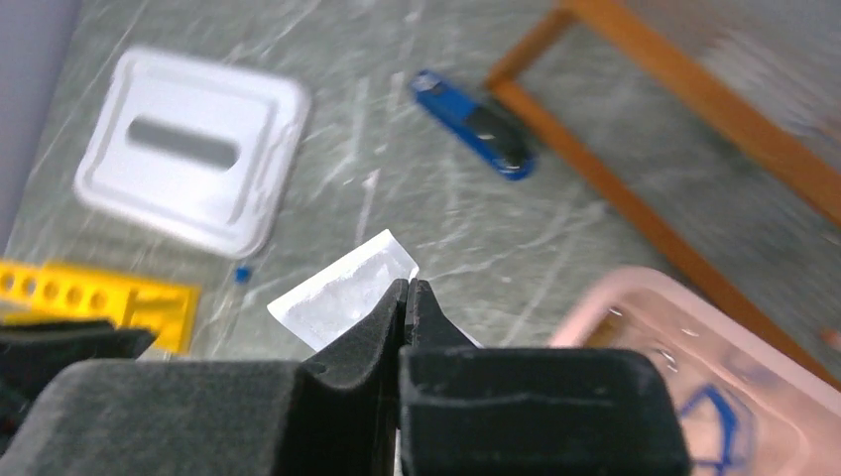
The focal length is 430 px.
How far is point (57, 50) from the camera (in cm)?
61.3
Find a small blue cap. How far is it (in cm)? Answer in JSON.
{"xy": [243, 272], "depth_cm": 48.4}
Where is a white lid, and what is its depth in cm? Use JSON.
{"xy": [184, 164], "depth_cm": 51.3}
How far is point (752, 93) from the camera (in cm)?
35.6
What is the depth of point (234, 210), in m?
0.490
